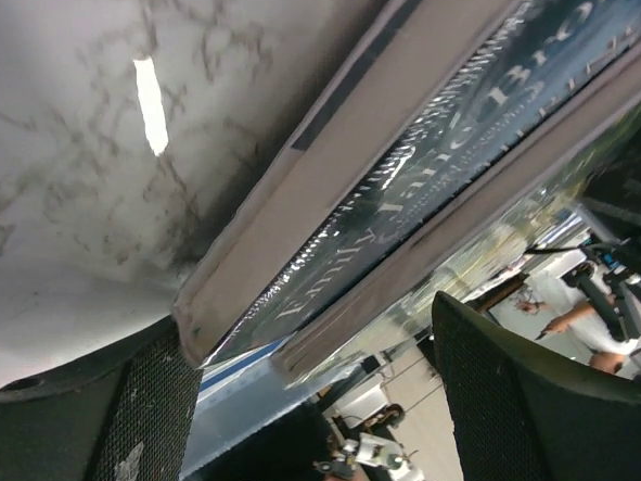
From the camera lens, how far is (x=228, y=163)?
0.095 m

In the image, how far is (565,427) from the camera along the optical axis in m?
0.063

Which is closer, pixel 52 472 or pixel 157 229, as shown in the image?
pixel 52 472

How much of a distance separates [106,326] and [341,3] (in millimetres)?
106

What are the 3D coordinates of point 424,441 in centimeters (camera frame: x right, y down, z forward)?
(79.7, 153.6, 321.2)

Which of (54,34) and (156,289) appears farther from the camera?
(156,289)

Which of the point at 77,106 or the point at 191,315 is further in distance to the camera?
the point at 191,315

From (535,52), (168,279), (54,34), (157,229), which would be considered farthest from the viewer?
(168,279)

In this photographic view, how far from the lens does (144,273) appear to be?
0.112 meters

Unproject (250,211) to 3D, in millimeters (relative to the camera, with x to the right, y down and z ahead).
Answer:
(-15, -6, 93)

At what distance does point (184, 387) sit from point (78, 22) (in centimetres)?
9.4

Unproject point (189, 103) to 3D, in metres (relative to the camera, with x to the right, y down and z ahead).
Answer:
(-0.023, -0.024, 0.075)

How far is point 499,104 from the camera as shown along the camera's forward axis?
88mm

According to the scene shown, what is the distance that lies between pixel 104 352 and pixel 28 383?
19 mm

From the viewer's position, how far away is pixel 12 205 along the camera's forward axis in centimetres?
7.1

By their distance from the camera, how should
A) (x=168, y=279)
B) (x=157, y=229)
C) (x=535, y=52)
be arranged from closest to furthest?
(x=535, y=52), (x=157, y=229), (x=168, y=279)

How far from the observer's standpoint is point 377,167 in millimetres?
80

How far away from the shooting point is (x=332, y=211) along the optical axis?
84mm

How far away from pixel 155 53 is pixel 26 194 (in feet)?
0.107

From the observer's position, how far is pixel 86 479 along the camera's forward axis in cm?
7.1

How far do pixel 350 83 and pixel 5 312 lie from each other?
88mm

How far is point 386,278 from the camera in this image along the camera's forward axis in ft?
0.449

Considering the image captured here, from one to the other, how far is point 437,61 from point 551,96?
0.047 m
